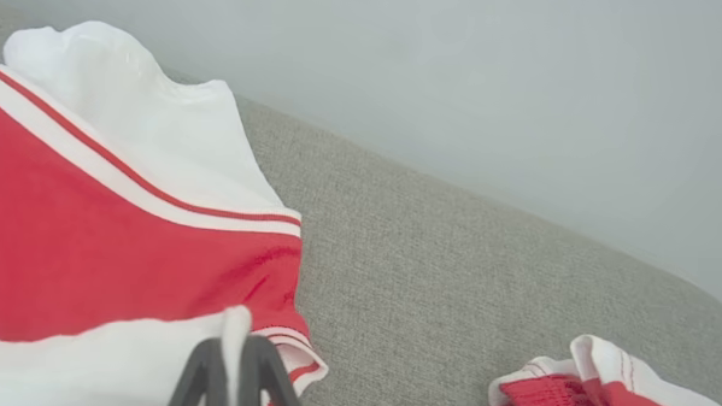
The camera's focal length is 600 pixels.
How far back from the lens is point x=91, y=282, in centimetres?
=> 19.3 centimetres or so.
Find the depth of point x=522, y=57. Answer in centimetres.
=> Depth: 44.6 centimetres.
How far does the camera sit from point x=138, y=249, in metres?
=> Its depth is about 0.210 metres.
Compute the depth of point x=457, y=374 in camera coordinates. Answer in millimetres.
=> 240 millimetres from the camera.
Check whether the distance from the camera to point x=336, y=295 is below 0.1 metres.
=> no
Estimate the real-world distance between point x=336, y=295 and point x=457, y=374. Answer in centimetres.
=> roughly 5.8 centimetres
